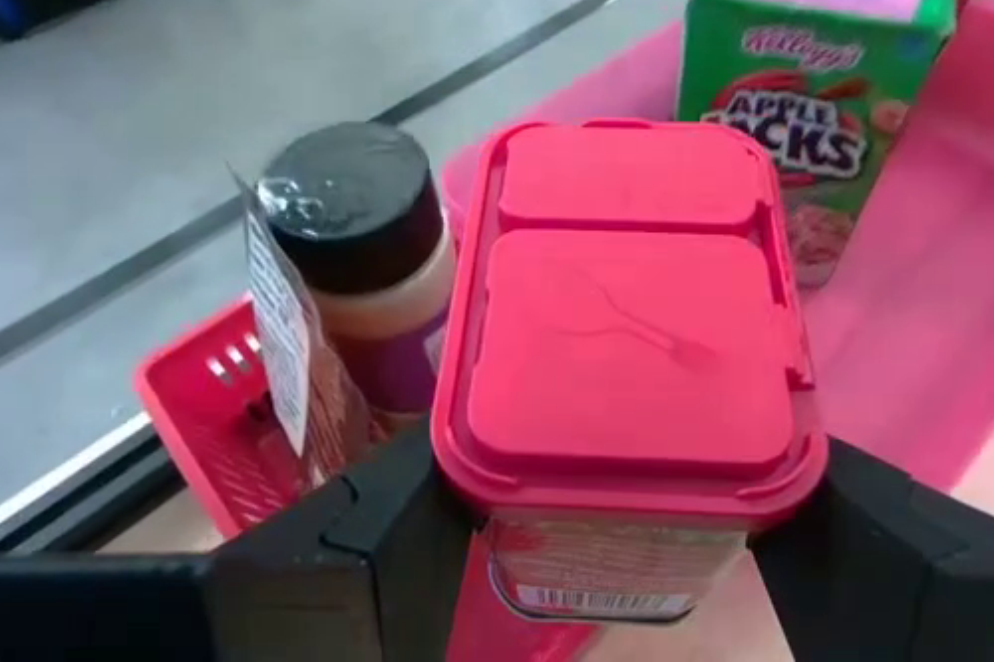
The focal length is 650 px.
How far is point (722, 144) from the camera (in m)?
0.099
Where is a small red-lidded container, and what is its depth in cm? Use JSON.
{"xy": [631, 444], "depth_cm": 7.5}
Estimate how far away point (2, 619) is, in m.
0.036
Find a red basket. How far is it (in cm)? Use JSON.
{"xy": [203, 380], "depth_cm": 22.4}
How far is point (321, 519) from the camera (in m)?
0.064
